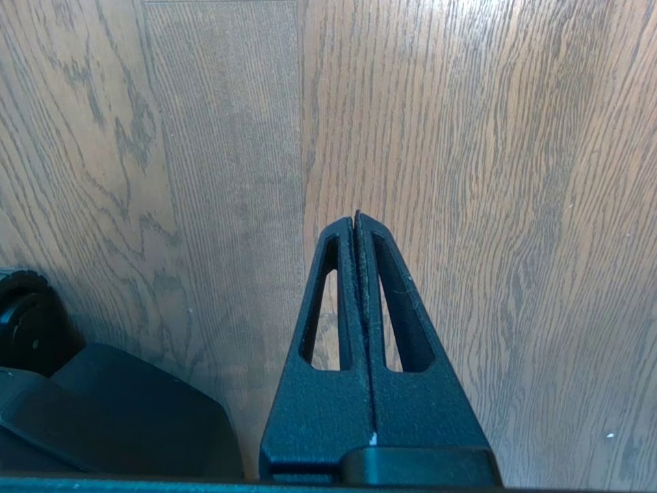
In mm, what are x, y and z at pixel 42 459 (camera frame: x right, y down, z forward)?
(-193, 143, 283)

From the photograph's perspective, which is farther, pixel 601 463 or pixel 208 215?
pixel 601 463

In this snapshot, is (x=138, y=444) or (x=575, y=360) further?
(x=575, y=360)

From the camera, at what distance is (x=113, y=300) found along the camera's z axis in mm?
483

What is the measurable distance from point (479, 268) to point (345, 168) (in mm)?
176

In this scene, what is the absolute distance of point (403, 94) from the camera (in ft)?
1.25

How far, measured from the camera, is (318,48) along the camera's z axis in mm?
366

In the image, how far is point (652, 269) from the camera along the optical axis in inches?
18.07

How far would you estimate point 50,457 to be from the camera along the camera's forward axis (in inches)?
11.33

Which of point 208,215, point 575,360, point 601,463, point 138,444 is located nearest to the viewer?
point 138,444

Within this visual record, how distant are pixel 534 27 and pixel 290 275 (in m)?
0.31

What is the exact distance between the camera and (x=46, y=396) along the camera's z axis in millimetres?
309

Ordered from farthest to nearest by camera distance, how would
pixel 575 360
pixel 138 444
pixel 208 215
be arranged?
pixel 575 360 → pixel 208 215 → pixel 138 444

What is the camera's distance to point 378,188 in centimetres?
41.9

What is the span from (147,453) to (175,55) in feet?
1.11

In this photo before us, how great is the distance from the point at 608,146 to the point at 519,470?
0.45 meters

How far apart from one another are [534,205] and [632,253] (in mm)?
124

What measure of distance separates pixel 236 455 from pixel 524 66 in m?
0.51

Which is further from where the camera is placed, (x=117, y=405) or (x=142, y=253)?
(x=142, y=253)

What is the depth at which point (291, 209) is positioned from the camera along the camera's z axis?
0.43 m

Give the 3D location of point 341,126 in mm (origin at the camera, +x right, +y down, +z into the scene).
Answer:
(10, -108, 394)

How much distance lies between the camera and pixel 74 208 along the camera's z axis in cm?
43.5

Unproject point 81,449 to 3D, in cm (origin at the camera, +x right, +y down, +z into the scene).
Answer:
(-17.7, 14.5, 30.3)
